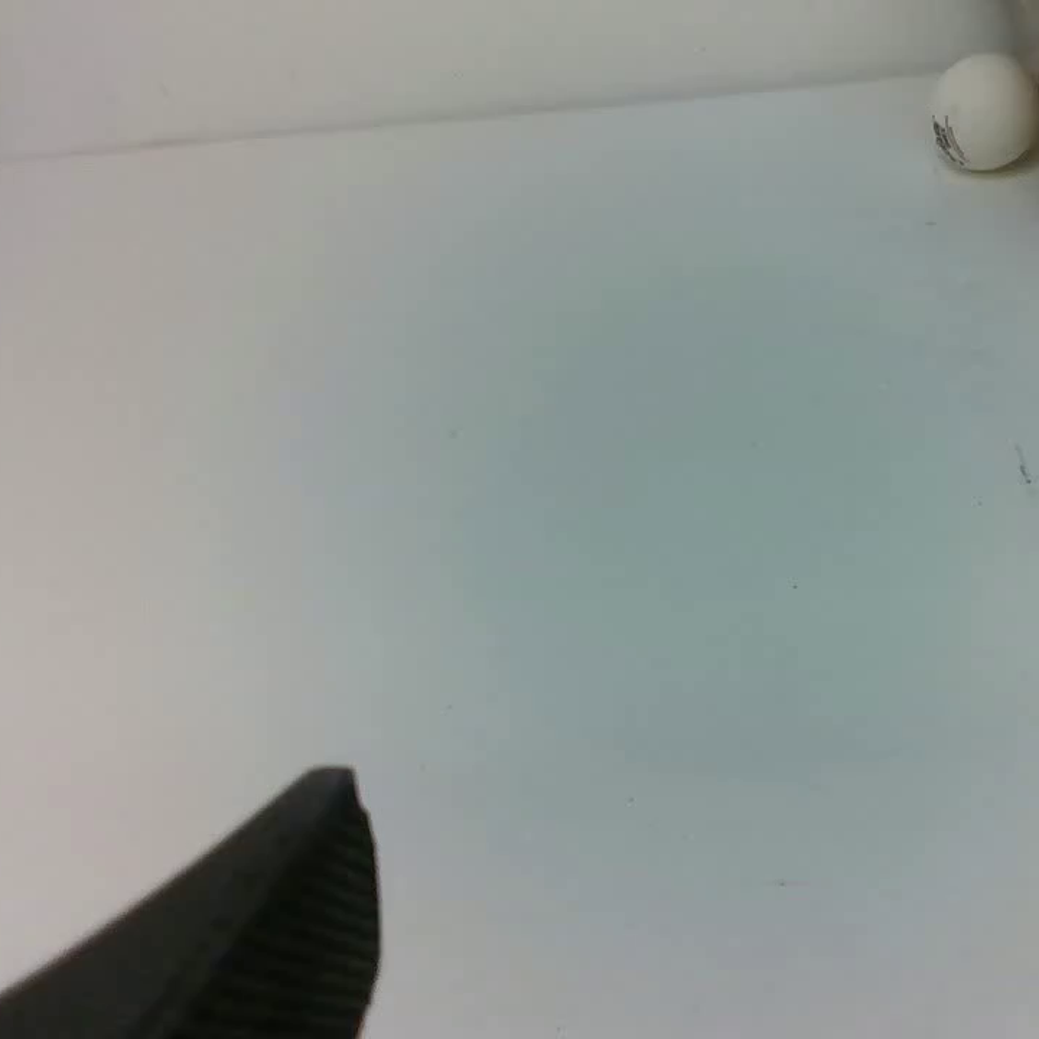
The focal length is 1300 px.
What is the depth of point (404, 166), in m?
0.538
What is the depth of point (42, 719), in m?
0.327
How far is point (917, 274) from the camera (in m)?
0.444
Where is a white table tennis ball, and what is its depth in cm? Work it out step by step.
Pixel: (986, 98)
Edges: (977, 55), (994, 170)
Size in pixels = sqrt((994 - 977)**2 + (170 - 55)**2) = 116 px
Real size ~ 4.0 cm
Depth = focal length * real size / size in pixels = 1300 * 4.0 / 116 = 44.8 cm
